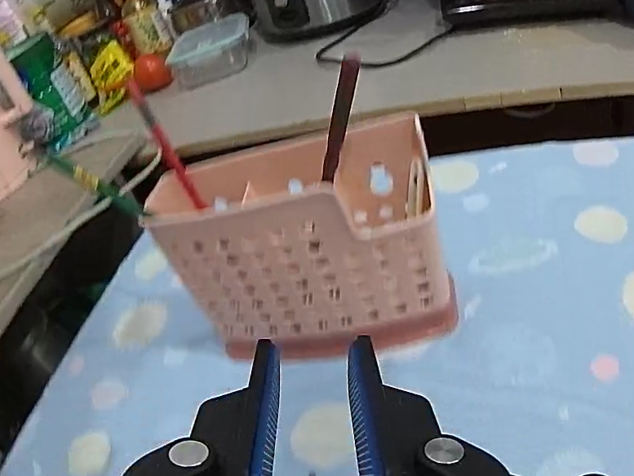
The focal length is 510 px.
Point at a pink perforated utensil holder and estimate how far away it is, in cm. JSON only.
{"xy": [292, 259], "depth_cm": 31.4}
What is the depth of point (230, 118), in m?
0.686
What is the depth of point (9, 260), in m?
0.519
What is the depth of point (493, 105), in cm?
54.1
